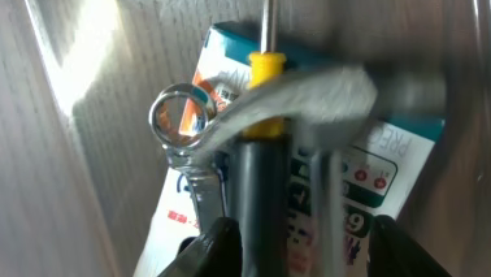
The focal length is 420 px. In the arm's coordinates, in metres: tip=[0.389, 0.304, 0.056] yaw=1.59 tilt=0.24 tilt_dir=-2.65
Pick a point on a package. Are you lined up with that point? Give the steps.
Package: pixel (383, 160)
Where the gripper would land: (307, 199)
Gap right in the picture ≈ 0.020 m
Gap up in the picture ≈ 0.012 m
Picture right, in the arm's axes = (cos(yaw), sin(yaw)) = (cos(1.59), sin(1.59)) = (-0.019, 1.000)
Picture up, in the arm's axes = (-sin(yaw), cos(yaw)) = (-1.000, -0.019)
Move = gap right × picture right + gap up × picture up = 0.020 × (-0.019, 1.000) + 0.012 × (-1.000, -0.019) = (-0.012, 0.020) m
Goal = tip + move = (0.389, 0.304) + (-0.012, 0.020) = (0.377, 0.324) m
Length of the move = √((-0.012)² + 0.020²) = 0.023 m
Lined up (within 0.02 m)? 0.023 ≥ 0.02, so no
